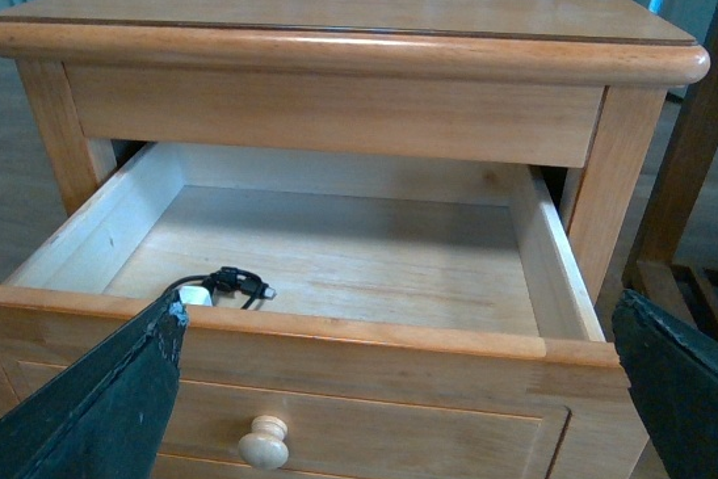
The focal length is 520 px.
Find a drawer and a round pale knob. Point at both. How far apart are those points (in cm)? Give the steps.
Drawer: pixel (428, 352), depth ≈ 23.2 cm
Round pale knob: pixel (261, 448), depth ≈ 25.6 cm
Difference across the image ≈ 9.6 cm
Depth difference = 25.6 - 23.2 = 2.4 cm
Distance = √(difference across the image² + depth difference²) = √(9.6² + 2.4²) = 9.9 cm
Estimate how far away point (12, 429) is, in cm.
6.4
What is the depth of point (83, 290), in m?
0.38
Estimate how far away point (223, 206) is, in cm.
50.8
